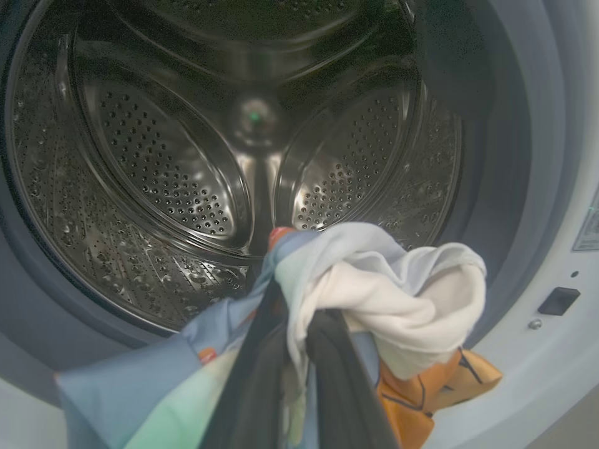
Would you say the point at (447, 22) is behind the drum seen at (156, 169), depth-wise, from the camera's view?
Nope
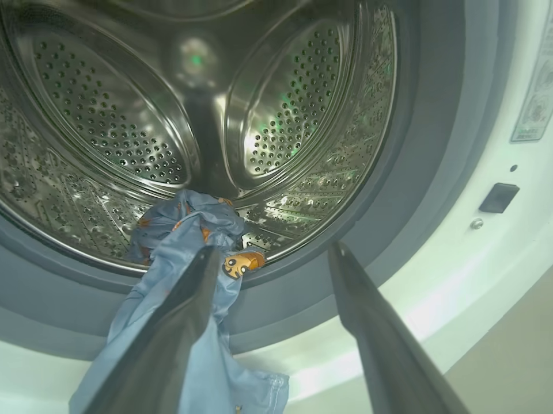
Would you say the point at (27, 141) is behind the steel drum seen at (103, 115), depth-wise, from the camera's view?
Nope
